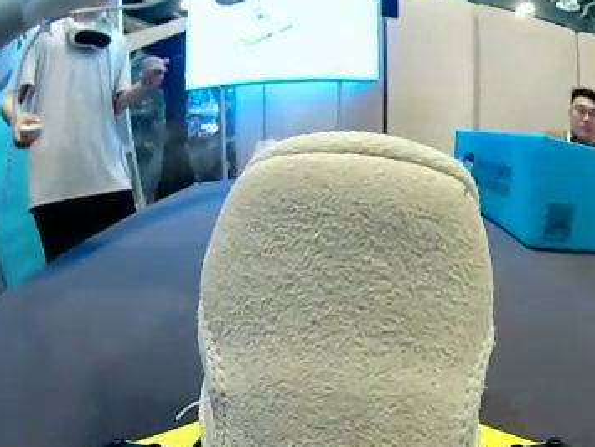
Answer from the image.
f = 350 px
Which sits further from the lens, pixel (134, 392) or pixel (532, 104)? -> pixel (532, 104)
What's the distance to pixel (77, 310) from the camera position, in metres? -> 0.27
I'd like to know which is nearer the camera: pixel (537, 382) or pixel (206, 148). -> pixel (537, 382)
